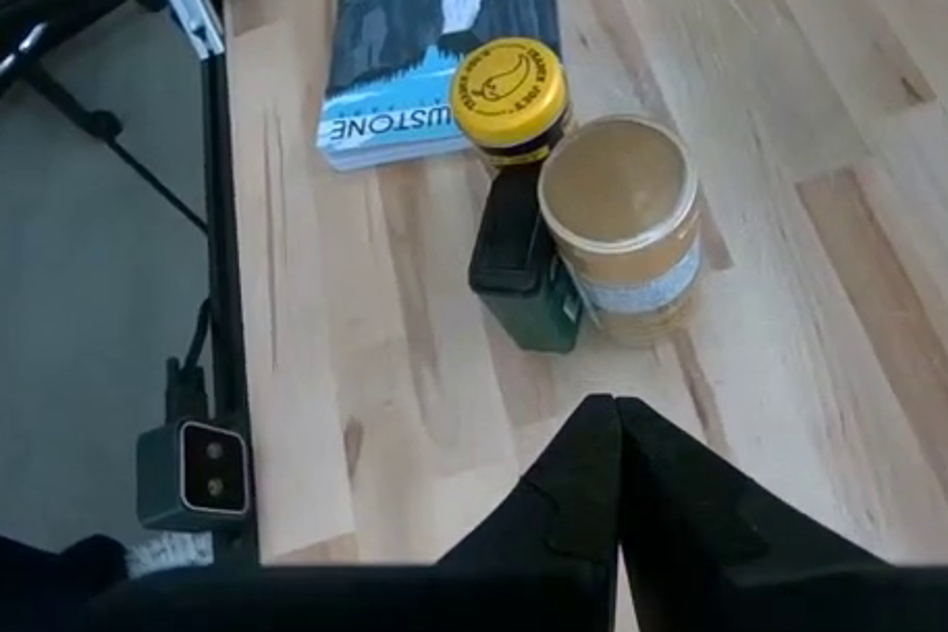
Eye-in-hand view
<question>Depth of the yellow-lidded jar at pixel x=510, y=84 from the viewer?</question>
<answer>27.7 cm.</answer>
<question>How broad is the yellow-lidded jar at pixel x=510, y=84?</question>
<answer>4.7 cm.</answer>
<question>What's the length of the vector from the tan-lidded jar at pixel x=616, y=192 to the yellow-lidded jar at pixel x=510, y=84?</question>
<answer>7.1 cm.</answer>
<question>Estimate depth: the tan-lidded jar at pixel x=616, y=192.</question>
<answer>24.7 cm.</answer>
